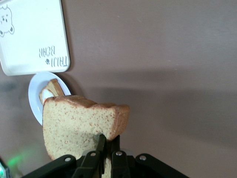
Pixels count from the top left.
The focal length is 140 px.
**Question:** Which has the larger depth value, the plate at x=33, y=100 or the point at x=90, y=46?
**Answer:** the plate at x=33, y=100

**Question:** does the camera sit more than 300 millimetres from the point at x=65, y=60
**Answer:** yes

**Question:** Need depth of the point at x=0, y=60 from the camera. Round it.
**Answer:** 60 centimetres

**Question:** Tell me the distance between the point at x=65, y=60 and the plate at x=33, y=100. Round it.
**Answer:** 21 centimetres

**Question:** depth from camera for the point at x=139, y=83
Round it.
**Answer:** 36 centimetres

